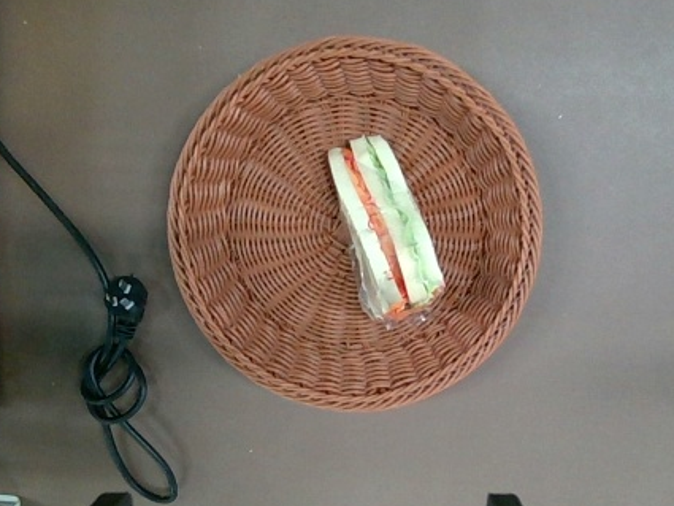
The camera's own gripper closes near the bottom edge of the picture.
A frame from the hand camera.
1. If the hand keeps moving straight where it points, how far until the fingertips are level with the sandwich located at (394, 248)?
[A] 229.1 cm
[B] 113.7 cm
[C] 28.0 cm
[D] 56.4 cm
C
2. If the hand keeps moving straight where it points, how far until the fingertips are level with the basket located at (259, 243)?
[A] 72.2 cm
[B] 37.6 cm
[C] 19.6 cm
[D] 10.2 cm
B
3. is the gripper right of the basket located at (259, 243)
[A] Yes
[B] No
A
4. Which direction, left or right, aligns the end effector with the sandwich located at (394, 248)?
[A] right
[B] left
A
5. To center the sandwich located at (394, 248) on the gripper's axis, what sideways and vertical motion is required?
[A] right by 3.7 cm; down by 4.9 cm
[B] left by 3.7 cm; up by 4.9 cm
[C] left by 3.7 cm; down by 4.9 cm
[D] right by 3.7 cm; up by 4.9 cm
D
